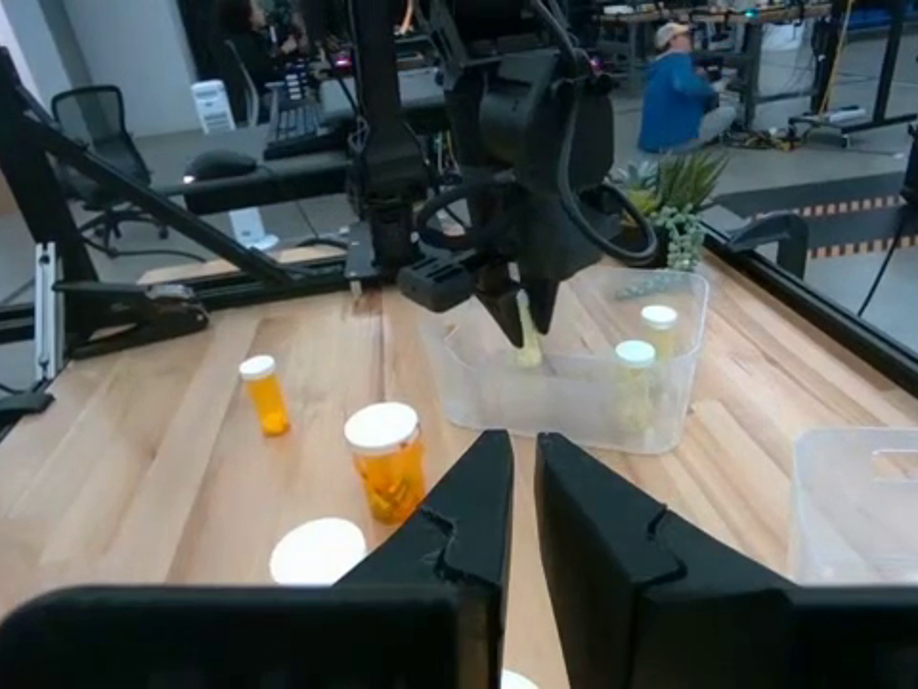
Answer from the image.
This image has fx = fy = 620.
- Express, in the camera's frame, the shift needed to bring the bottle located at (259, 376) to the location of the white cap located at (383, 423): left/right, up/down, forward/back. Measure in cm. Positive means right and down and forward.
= +10.7, +2.4, -9.5
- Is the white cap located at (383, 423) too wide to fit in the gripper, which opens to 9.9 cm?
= No.
